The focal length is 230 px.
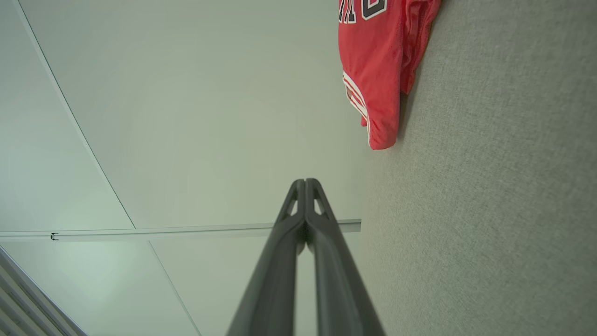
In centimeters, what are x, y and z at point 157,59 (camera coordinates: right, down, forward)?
(-36.5, -27.3, 58.4)

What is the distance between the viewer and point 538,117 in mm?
101

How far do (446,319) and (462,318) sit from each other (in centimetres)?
2.2

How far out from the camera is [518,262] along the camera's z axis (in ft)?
0.394

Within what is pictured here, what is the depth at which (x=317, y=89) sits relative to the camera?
25.47 inches

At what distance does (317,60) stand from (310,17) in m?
0.100

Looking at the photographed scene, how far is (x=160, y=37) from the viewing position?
561 millimetres

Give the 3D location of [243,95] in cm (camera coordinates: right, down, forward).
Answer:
(-15.8, -19.7, 64.7)

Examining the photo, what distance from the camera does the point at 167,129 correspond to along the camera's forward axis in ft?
2.197

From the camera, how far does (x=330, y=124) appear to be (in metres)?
0.698

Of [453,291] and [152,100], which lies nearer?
[453,291]

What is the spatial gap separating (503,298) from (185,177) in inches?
31.01

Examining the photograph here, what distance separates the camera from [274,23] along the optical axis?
0.565m

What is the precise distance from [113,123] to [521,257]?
85.2cm

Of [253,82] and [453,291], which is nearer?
[453,291]

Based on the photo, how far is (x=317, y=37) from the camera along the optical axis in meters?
0.581

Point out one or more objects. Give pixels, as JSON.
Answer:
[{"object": "jersey", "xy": [380, 61]}]
